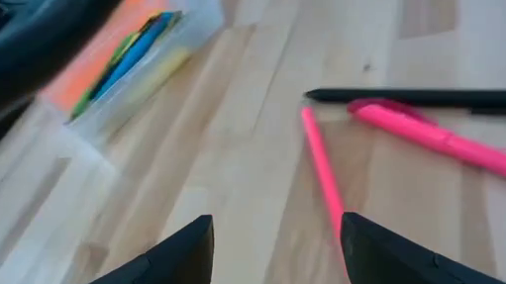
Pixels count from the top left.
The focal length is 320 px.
Is the thick pink pen at (434, 137)'s pixel x-coordinate greater than half the image width?
yes

Hauling the thin pink pencil at (313, 134) over to the thick pink pen at (434, 137), which side of the thin pink pencil at (313, 134) is the trailing side, left or right?
left

